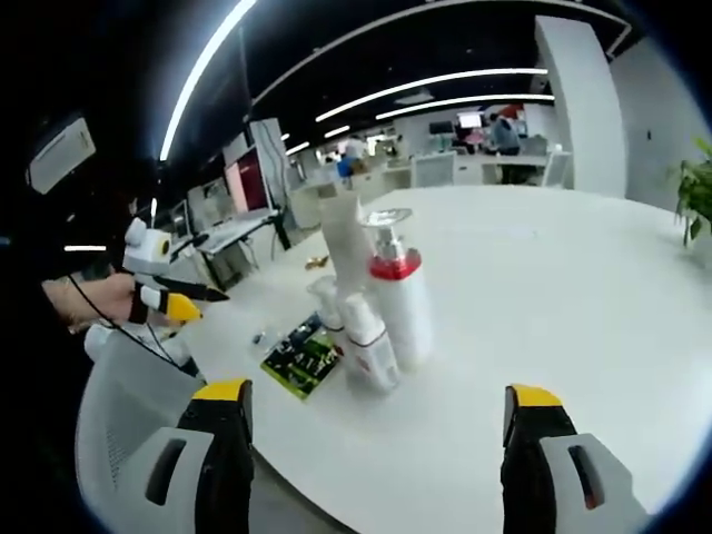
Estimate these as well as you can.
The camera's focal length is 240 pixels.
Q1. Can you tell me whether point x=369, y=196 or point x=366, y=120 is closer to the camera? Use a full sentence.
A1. Looking at point x=369, y=196 and point x=366, y=120, the camera sits closer to point x=369, y=196.

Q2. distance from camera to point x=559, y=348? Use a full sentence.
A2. The camera is separated from point x=559, y=348 by 0.6 feet.

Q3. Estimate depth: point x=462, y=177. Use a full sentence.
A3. From where the picture was taken, point x=462, y=177 is about 6.8 feet away.

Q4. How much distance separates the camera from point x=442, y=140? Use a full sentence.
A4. From the lens, point x=442, y=140 is about 13.4 feet away.

